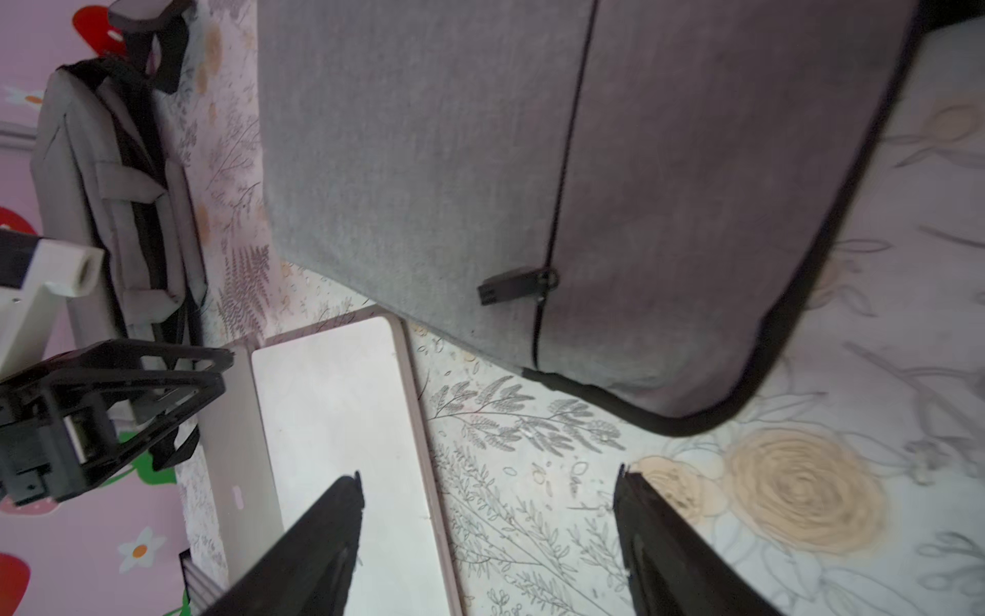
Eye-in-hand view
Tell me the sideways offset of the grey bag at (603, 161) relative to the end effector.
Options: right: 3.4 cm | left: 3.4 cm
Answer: right: 3.4 cm
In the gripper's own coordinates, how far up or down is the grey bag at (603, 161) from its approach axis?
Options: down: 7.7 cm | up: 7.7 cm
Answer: up: 7.7 cm
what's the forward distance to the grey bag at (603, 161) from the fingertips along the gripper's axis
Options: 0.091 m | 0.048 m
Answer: 0.048 m
